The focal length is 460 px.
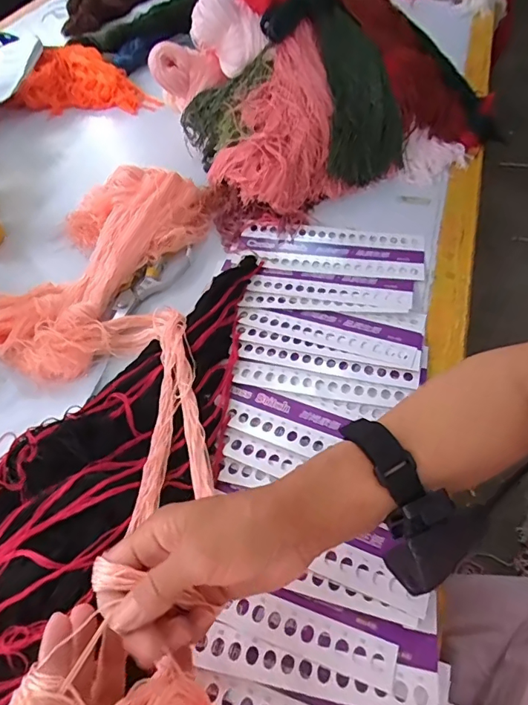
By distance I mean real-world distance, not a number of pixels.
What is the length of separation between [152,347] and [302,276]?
204mm

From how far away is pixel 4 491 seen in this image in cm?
42.3

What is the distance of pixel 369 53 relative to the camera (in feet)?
2.190

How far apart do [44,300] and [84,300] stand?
0.045 m

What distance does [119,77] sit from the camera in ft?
3.058

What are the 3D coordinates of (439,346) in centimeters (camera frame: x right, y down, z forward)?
(19.2, -0.7, 50.1)

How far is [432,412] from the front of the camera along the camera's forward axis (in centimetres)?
34.4

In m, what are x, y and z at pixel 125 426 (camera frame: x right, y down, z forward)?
(-0.135, 0.072, 0.454)

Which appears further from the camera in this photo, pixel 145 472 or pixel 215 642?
pixel 145 472

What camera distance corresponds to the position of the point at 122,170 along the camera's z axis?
674mm

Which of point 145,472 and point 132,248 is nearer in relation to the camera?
point 145,472

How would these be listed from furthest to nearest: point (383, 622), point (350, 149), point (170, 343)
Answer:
point (350, 149)
point (170, 343)
point (383, 622)

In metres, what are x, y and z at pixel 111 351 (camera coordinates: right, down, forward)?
(-0.174, -0.002, 0.532)

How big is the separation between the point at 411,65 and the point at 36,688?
33.32 inches

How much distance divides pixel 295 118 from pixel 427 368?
1.254 ft

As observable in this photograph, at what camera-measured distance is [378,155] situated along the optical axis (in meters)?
0.672

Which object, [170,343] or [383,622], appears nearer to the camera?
[383,622]

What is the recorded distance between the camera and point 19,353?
53.2cm

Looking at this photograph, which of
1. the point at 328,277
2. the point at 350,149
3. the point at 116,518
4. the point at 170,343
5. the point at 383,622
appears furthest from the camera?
the point at 350,149

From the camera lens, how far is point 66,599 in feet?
1.206

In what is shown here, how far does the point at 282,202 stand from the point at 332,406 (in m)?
0.322

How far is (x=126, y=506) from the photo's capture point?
1.315ft

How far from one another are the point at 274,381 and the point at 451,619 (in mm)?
280
